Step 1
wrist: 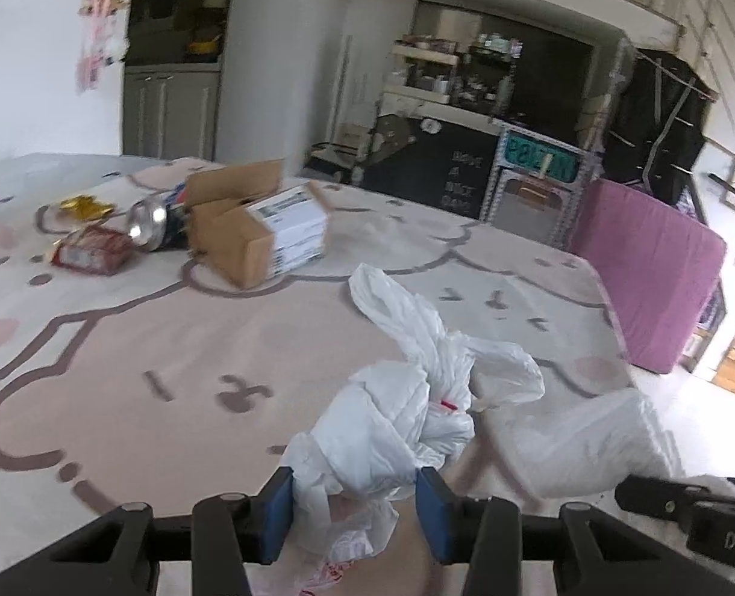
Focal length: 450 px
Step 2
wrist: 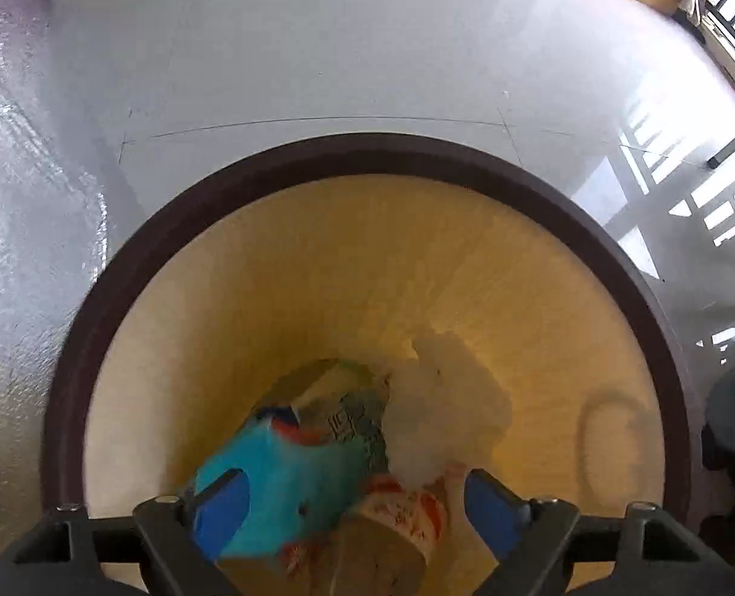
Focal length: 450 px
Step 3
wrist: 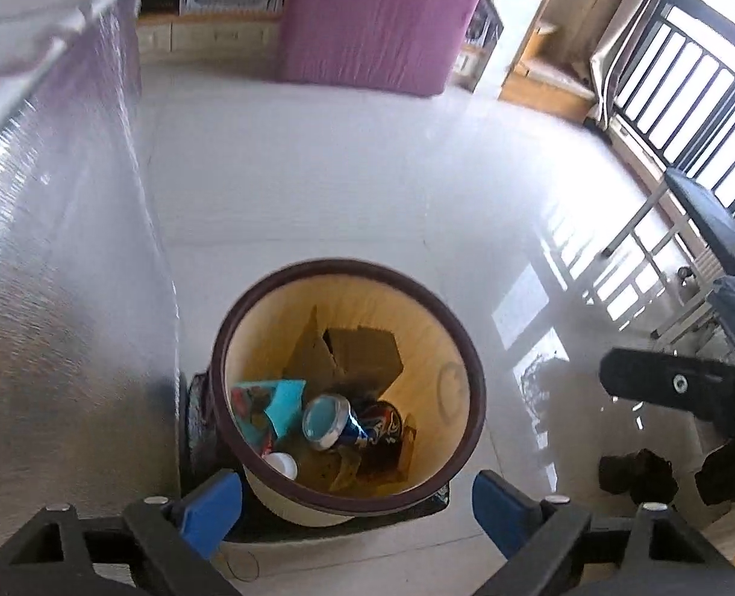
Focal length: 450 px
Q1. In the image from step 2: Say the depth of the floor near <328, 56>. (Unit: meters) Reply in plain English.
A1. The floor near <328, 56> is at a depth of 0.916 m.

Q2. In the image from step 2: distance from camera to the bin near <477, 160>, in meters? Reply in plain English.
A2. The bin near <477, 160> is at a depth of 0.166 m.

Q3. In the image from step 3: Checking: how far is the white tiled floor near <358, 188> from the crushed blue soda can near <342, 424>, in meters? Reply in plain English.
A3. The white tiled floor near <358, 188> and the crushed blue soda can near <342, 424> sit about 1.063 m from each other.

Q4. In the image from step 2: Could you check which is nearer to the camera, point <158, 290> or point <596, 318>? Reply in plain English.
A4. Point <158, 290> and point <596, 318> differ in depth, and the closer of them is point <158, 290>.

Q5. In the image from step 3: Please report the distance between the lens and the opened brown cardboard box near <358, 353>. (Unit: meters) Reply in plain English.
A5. As far as I can tell, the opened brown cardboard box near <358, 353> is 0.466 m from the camera.

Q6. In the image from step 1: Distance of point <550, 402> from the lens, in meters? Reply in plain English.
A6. The camera sees point <550, 402> at a depth of 0.323 m.

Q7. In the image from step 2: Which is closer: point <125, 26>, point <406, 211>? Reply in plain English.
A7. For point <125, 26> versus point <406, 211>, closer to the camera is point <406, 211>.

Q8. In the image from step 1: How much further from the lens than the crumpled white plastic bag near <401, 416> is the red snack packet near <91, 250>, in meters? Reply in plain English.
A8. The extra depth of the red snack packet near <91, 250> over the crumpled white plastic bag near <401, 416> is 0.218 m.

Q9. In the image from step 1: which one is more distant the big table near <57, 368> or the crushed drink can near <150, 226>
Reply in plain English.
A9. Comparing how far the big table near <57, 368> and the crushed drink can near <150, 226> are from the camera, the farther is the crushed drink can.

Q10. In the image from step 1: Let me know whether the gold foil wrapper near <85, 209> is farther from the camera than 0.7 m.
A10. no

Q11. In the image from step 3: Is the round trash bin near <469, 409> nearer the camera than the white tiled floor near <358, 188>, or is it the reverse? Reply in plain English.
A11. Between the round trash bin near <469, 409> and the white tiled floor near <358, 188>, the one that comes first in depth is the round trash bin.

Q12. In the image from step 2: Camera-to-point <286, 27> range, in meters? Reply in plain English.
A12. From the lens, point <286, 27> is about 0.944 m away.

